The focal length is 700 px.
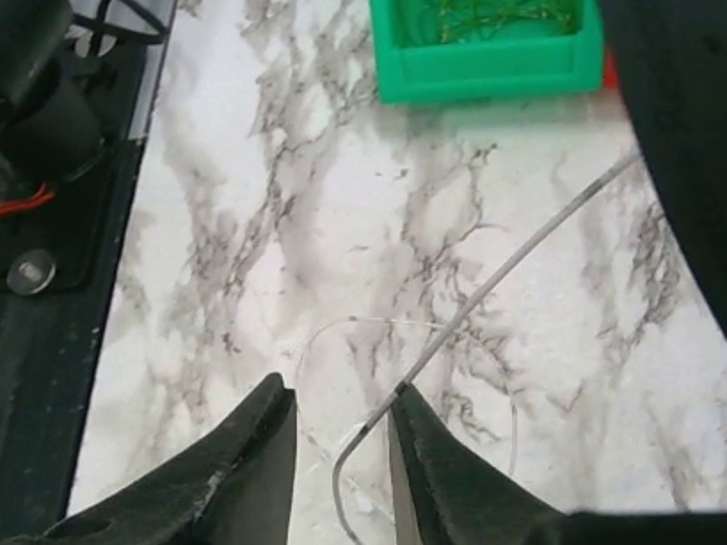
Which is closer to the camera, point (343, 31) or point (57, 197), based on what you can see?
point (57, 197)

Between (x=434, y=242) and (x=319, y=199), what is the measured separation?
0.246 ft

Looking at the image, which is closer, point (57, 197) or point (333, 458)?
point (333, 458)

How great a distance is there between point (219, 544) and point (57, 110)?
0.382 meters

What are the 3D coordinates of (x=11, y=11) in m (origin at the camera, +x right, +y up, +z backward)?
(-0.171, 0.127, -0.343)

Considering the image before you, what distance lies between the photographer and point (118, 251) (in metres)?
0.420

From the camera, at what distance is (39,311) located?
40.8cm

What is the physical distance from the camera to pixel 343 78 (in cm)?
44.9

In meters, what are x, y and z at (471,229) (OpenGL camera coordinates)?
(0.059, 0.023, -0.381)

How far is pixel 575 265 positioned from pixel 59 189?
31.4cm

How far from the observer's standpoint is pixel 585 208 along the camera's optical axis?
14.76 inches

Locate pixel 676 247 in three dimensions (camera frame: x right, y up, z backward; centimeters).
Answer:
(16.0, 1.3, -35.5)

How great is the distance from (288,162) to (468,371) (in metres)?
0.172

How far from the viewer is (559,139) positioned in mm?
398

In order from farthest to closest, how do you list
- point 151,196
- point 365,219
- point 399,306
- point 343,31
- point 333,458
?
point 343,31
point 151,196
point 365,219
point 399,306
point 333,458

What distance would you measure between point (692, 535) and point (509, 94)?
0.379 metres

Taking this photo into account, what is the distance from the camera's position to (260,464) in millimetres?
108

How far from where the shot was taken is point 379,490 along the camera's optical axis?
32.5 centimetres

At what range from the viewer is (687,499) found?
0.300 metres

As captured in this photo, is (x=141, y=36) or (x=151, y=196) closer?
(x=151, y=196)

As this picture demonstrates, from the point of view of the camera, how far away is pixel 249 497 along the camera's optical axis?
100 millimetres

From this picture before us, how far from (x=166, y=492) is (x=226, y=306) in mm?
306

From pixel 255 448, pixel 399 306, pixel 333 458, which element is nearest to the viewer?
pixel 255 448
